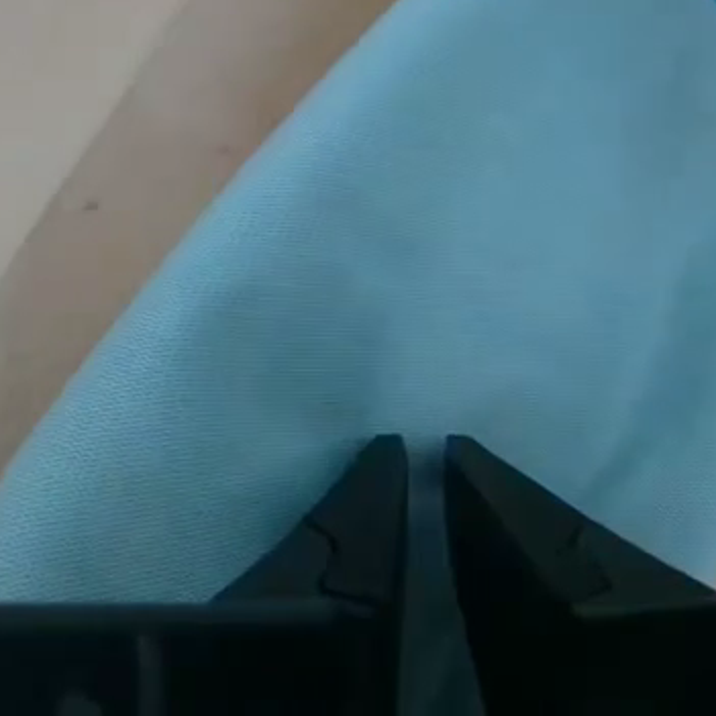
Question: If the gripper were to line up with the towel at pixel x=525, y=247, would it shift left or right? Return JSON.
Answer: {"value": "right"}

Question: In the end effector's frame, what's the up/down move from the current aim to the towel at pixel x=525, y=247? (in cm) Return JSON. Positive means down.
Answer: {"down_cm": -3.2}

